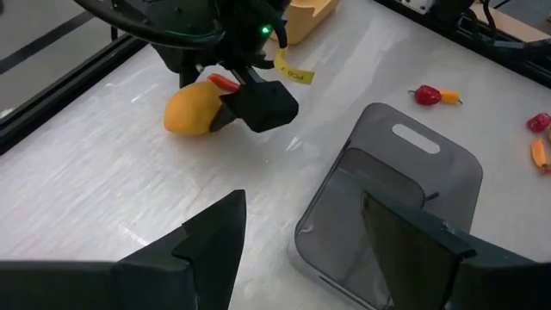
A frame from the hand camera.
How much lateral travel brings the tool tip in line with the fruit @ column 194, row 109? 10.2 cm left
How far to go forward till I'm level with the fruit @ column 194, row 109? 20.8 cm
